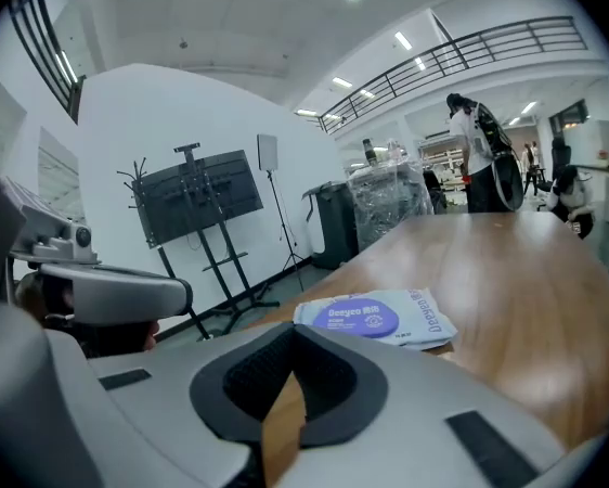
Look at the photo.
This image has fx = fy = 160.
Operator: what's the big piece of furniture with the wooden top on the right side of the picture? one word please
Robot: table
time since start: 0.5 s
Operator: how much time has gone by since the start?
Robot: 0.5 seconds
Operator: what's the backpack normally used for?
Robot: carrying your stuff around
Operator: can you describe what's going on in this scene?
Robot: it's a wide fisheye view of a bright indoor space with white walls and a railing up above. there's a wooden surface with a purple and white packet on it, and a dark screen on a stand over by the wall. a few people are in the background, including one standing with a backpack on.
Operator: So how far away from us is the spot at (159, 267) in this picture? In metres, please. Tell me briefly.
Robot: Around 1.3 m.
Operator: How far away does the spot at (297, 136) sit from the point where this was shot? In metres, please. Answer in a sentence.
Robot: That's 2.3 m.
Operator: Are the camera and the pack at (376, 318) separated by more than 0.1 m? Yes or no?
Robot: Yes
